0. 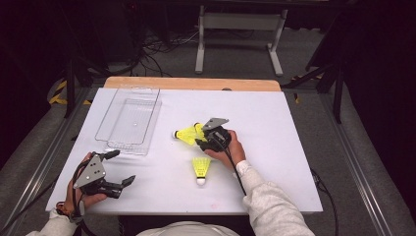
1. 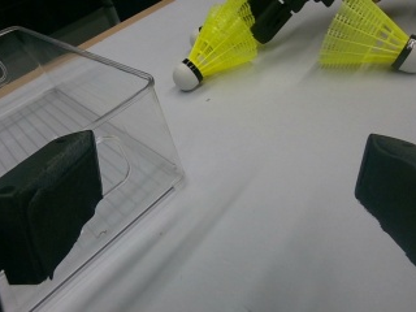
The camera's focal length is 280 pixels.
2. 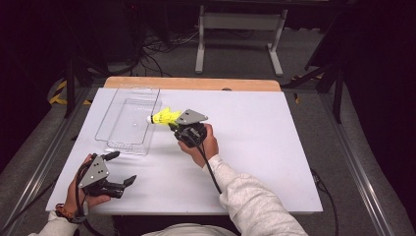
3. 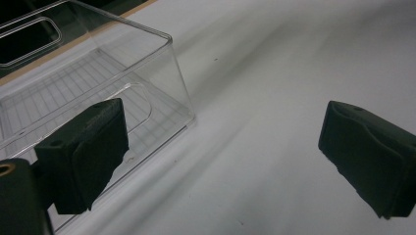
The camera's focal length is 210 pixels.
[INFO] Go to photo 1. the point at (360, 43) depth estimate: 0.232 meters
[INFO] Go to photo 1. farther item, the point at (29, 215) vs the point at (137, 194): The point at (137, 194)
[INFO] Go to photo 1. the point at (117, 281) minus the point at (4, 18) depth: -1.221 meters
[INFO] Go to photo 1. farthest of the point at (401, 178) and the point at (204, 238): The point at (204, 238)
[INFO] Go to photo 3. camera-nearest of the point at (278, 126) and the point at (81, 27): The point at (278, 126)
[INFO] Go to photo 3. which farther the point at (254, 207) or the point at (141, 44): The point at (141, 44)
